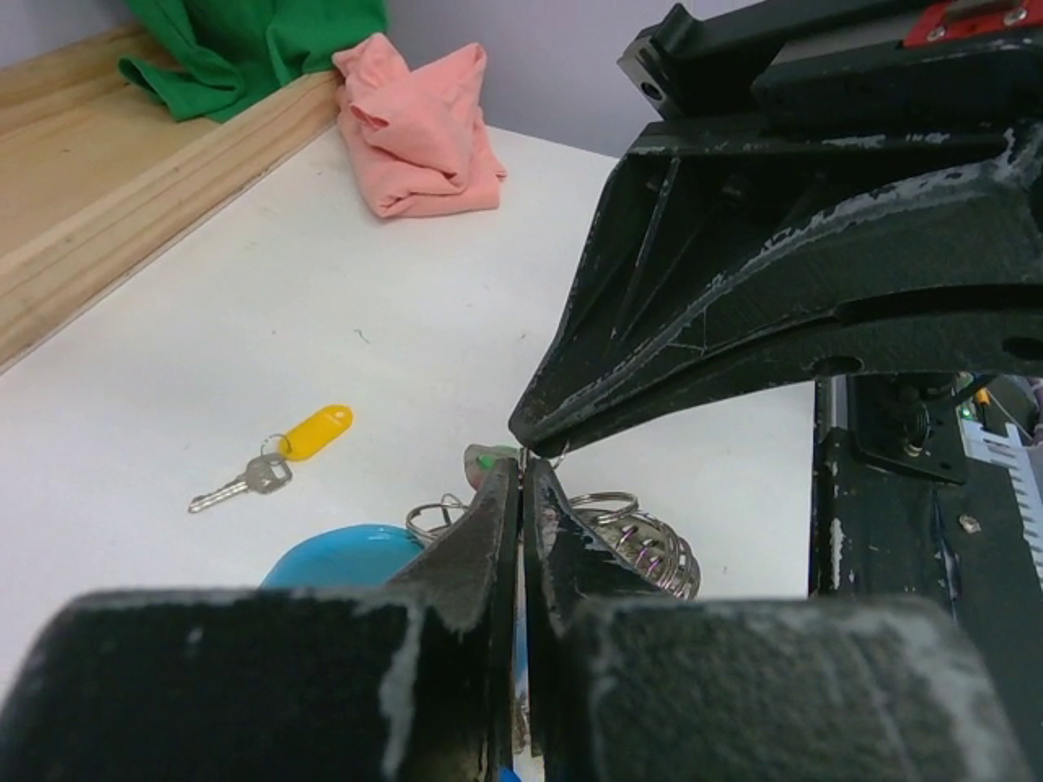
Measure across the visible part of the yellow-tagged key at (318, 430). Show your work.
Physical size ≈ 4.8 cm
Edge pixels: (283, 456), (349, 408)
Apparent size = √((349 - 283)² + (456 - 408)²) = 82 px
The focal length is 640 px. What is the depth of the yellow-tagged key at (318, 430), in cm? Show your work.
Distance from the camera = focal length × physical size / apparent size = 640 × 4.8 / 82 = 37.5 cm
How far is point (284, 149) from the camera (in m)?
0.579
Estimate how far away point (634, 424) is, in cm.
15.0
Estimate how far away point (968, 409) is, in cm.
44.3
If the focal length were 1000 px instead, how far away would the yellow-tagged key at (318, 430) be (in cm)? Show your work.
Distance from the camera = focal length × physical size / apparent size = 1000 × 4.8 / 82 = 58.5 cm
